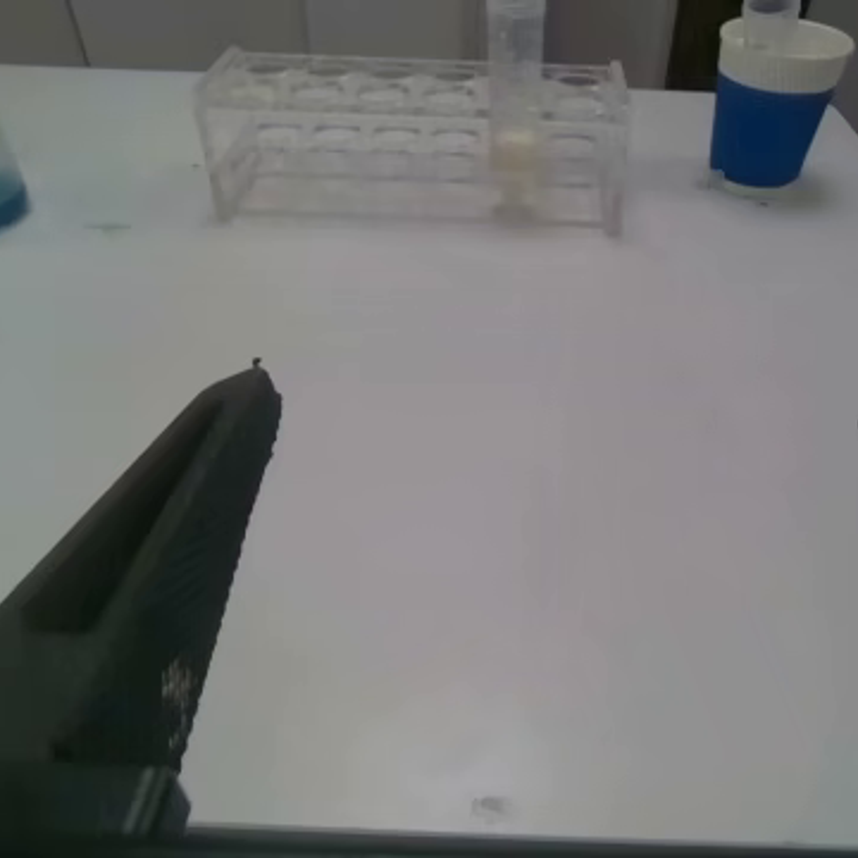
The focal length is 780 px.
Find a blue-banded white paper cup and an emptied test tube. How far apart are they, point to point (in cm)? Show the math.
Blue-banded white paper cup: at (780, 79), depth ~ 44.2 cm
Emptied test tube: at (520, 44), depth ~ 40.9 cm
Gap across the image ~ 15.0 cm
Depth gap = 44.2 - 40.9 = 3.3 cm
Distance = sqrt(gap across the image**2 + depth gap**2) = sqrt(15.0**2 + 3.3**2) = 15.4 cm
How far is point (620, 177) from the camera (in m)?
0.444
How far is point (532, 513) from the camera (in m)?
0.296
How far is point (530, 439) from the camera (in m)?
0.326
